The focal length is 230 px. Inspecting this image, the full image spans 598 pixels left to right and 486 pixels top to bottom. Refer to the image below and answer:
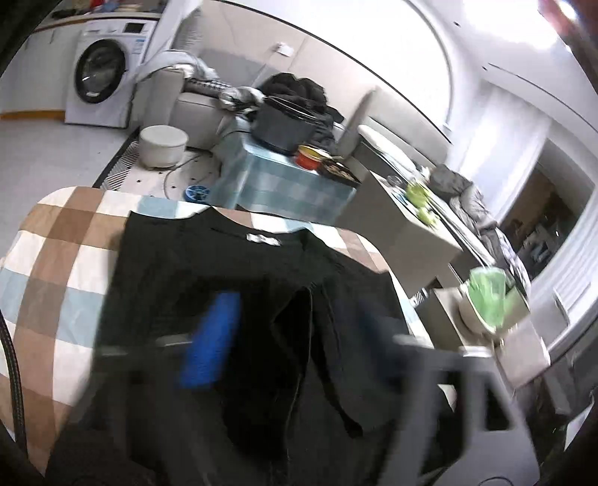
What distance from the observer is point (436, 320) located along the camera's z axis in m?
0.45

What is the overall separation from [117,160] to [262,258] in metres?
1.45

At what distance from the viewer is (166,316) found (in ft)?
0.69

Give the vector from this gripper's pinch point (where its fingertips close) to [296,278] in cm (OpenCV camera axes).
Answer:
(0.5, 3.2, 22.9)

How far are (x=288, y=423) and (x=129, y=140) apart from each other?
6.345ft

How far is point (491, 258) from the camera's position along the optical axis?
117.1 cm

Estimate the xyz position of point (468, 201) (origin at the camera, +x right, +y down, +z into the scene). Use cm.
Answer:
(181.4, -35.6, 186.3)

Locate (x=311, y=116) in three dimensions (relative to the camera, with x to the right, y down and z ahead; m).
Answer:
(0.088, -0.593, 1.033)

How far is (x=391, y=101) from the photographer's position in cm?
242.3

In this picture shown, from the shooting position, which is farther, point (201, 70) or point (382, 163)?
point (382, 163)

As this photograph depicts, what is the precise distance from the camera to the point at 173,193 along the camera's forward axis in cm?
116.1

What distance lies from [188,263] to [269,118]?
98.9 cm

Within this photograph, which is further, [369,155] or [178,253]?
[369,155]

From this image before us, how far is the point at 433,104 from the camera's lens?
2662 millimetres

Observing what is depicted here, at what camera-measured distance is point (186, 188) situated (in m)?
1.21

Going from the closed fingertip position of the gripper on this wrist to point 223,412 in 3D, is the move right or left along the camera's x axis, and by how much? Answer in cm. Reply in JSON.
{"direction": "left", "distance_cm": 6.8}

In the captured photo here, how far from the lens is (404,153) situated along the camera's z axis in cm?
284.5

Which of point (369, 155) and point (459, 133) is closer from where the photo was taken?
point (369, 155)

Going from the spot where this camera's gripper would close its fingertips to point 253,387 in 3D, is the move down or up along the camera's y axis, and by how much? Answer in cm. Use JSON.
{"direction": "down", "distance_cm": 12.6}

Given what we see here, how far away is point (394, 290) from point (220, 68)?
225.3 cm

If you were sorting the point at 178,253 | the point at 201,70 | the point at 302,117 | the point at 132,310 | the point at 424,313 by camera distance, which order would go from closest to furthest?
the point at 132,310
the point at 178,253
the point at 424,313
the point at 302,117
the point at 201,70

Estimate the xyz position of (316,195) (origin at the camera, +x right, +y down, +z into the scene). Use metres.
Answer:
(0.118, -0.212, 1.185)

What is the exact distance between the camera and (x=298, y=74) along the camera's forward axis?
2066mm

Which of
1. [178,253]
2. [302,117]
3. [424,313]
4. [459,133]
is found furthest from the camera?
[459,133]

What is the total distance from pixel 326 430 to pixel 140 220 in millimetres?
366

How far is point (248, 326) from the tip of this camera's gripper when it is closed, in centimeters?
15.3

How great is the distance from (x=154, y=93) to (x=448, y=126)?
4.07m
